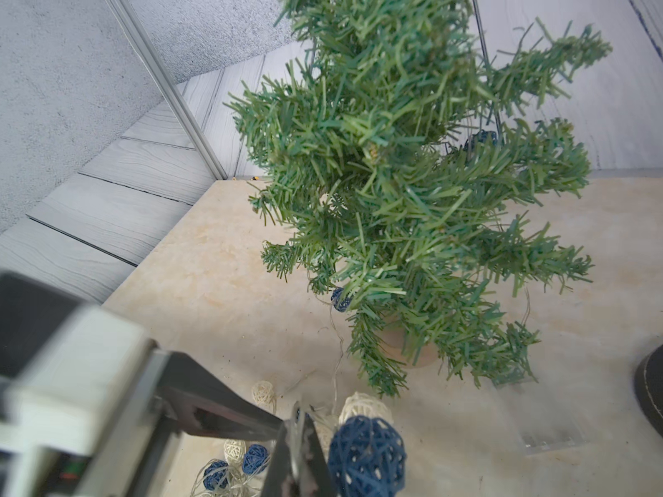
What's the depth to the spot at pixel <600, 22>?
The z-distance from the camera to the spot at pixel <600, 22> is 39.1 cm.
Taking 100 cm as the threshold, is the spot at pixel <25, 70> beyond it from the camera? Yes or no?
No
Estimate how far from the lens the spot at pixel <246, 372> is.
Looking through the camera, the spot at pixel <246, 372> is about 38.9 cm away.
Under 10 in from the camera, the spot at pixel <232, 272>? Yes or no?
No
